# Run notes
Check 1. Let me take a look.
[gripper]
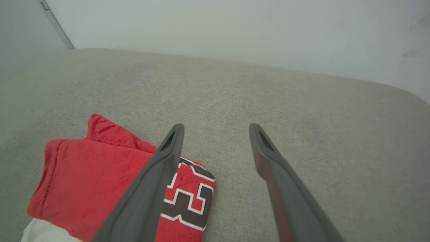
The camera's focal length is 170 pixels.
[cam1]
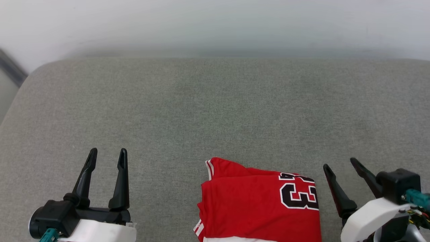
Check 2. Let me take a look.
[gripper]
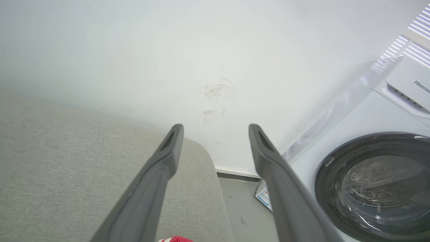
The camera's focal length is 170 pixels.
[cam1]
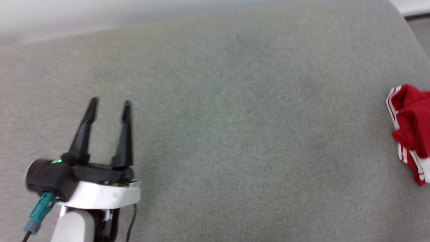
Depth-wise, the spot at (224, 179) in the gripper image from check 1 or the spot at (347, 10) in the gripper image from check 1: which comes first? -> spot at (224, 179) in the gripper image from check 1
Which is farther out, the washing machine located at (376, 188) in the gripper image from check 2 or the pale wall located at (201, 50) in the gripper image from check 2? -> washing machine
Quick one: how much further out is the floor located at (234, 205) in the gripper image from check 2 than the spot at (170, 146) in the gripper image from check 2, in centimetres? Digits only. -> 68.4
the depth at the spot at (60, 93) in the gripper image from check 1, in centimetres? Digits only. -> 35.1
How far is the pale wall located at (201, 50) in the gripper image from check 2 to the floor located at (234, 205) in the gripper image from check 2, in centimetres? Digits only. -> 68.4
